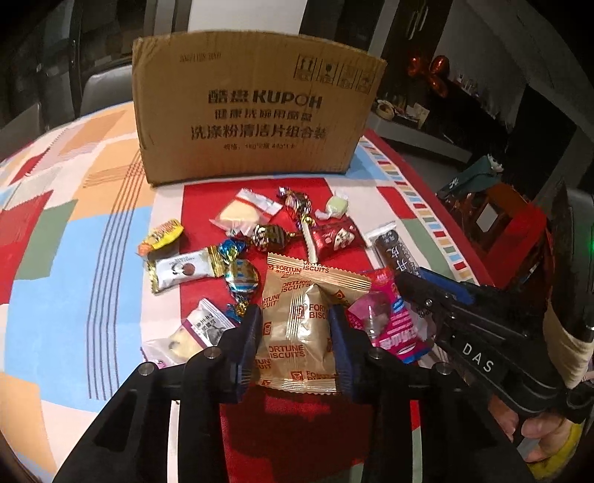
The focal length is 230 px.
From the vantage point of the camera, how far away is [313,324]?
10.3cm

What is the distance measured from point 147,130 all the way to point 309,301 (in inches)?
7.51

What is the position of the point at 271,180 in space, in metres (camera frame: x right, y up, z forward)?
(-0.025, 0.078, 0.236)

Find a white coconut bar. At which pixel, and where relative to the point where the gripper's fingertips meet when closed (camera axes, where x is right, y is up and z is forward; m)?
(185, 269), offset (-0.074, 0.023, 0.014)

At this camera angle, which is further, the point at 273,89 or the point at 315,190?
the point at 315,190

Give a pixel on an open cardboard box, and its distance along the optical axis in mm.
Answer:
(252,112), 171 mm

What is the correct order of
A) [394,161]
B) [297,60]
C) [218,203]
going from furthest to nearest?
[394,161] > [218,203] > [297,60]

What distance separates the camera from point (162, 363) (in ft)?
0.35

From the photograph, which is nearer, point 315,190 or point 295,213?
point 295,213

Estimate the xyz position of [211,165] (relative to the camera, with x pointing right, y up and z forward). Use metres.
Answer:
(-0.082, 0.086, 0.204)

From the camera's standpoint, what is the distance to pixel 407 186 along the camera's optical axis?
29.6 cm

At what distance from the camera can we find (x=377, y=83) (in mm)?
170

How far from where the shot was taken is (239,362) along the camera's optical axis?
75mm

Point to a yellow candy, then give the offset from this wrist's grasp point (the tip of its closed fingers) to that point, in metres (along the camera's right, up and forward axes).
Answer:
(163, 234), offset (-0.095, 0.048, 0.016)

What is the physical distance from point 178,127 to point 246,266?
137mm

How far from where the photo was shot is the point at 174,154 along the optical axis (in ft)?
0.59

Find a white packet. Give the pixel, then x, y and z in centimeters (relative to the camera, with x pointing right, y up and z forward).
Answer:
(196,331), at (-5.8, -4.6, 12.1)

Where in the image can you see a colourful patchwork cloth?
(74, 230)

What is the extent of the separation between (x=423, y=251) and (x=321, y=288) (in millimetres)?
160

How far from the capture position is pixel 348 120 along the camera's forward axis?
0.20 metres

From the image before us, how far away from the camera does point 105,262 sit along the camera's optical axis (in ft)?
0.46

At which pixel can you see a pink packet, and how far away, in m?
(389, 323), 0.137 m

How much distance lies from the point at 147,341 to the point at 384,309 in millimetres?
154
